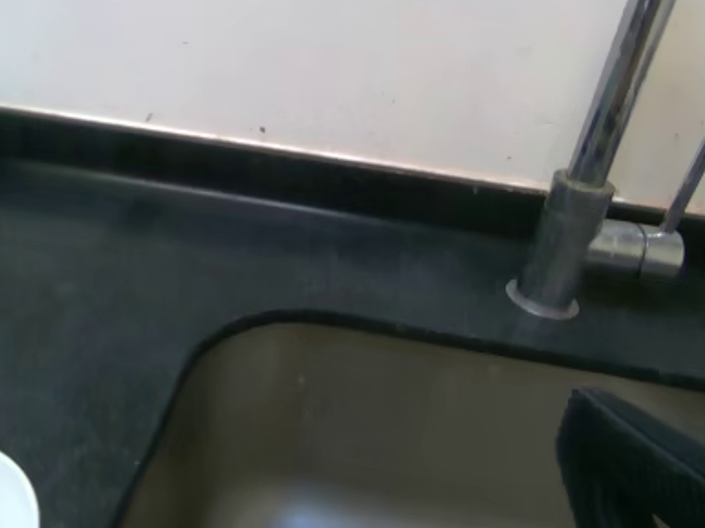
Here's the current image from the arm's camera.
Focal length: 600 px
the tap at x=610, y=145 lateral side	Right.
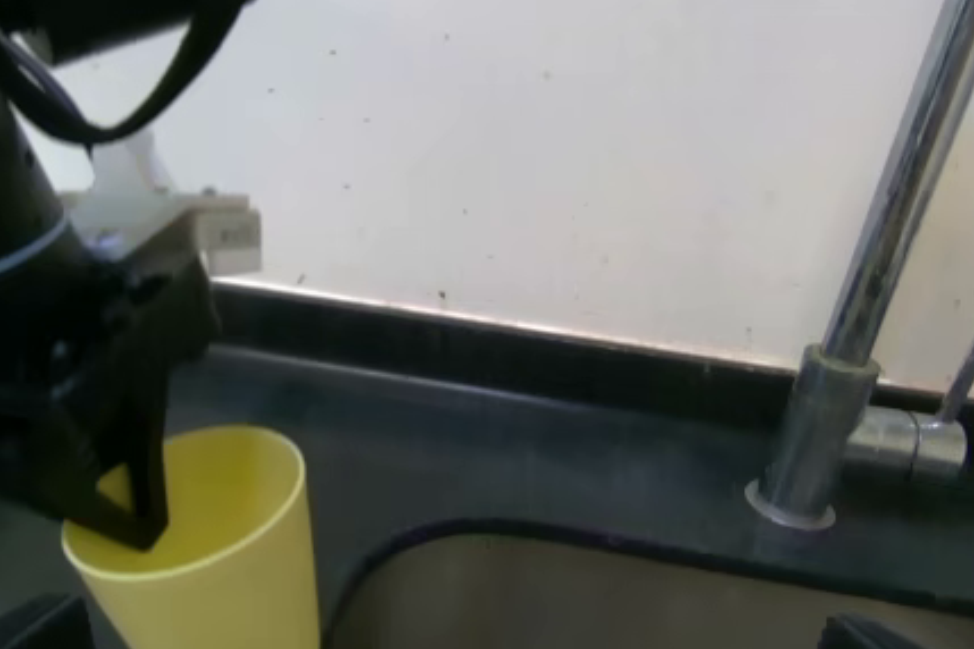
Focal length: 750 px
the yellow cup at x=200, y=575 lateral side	Left.
